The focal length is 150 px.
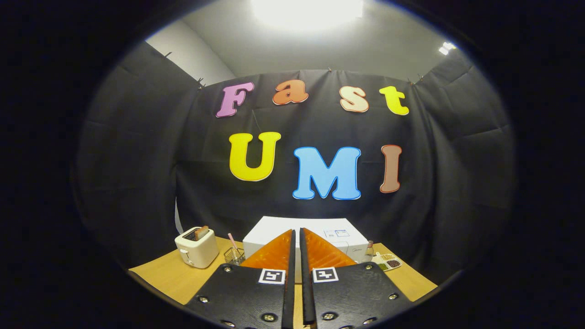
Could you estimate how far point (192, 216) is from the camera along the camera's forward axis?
0.780 m

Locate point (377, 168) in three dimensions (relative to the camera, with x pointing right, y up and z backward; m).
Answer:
(0.429, 0.010, -0.712)

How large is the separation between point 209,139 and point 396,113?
1214 mm

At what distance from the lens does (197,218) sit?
2.553 feet

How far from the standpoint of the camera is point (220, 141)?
816mm

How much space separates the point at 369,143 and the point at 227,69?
2654 millimetres

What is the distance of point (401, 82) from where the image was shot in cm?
75.8

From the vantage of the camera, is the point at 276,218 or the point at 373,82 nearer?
the point at 276,218

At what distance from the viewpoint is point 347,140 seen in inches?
29.26

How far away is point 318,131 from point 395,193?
58.0 centimetres

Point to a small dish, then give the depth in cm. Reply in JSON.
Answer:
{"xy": [388, 262], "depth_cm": 47.9}

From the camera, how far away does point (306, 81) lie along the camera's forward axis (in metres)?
0.835

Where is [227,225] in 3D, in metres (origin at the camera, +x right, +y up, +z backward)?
(-0.419, -0.387, -0.787)

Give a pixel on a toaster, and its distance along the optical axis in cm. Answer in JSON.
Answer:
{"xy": [197, 247], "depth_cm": 40.2}

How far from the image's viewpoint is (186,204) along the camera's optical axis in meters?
0.787

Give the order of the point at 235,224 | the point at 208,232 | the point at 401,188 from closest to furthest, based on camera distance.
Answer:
the point at 208,232 → the point at 401,188 → the point at 235,224

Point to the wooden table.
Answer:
[169, 276]

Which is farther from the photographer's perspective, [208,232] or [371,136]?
[371,136]

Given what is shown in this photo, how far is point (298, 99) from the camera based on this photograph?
814 mm

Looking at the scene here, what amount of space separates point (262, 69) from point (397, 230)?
291.2 cm

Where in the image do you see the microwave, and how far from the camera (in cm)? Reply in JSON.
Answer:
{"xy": [332, 231], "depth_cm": 49.9}
